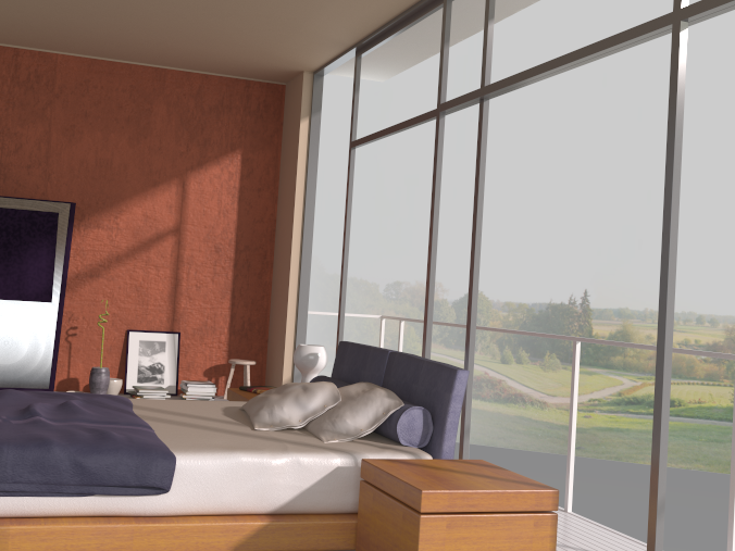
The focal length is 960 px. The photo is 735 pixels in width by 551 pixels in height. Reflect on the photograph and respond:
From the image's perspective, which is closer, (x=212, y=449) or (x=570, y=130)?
(x=212, y=449)

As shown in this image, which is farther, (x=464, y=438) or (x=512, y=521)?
(x=464, y=438)

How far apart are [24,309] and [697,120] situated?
19.5 meters

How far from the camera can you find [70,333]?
8.19 m

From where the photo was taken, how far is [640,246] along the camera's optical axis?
2369cm

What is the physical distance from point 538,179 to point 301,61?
1733 cm

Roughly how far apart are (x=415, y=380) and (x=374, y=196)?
2141cm

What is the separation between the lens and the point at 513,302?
24650mm

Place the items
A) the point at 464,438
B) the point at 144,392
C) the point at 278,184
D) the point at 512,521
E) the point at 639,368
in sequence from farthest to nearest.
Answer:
the point at 639,368
the point at 278,184
the point at 144,392
the point at 464,438
the point at 512,521

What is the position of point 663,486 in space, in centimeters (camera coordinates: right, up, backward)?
(111, -79, -367)

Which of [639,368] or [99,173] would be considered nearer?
[99,173]

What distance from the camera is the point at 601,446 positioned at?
2380 cm

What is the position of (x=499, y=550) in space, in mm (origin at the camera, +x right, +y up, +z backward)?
(480, -1001, -3554)

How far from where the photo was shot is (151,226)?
842 cm

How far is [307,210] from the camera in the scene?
8.28m

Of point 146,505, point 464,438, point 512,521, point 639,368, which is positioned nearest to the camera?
point 512,521

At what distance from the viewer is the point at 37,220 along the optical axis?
7.71 m

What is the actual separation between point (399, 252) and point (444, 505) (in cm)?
2228

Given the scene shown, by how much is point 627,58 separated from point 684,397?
8409 millimetres

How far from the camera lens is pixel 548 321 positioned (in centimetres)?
2435

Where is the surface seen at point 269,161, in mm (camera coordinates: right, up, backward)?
(-902, 1046, -8790)

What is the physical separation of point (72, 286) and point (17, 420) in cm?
415

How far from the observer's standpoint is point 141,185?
8390 millimetres
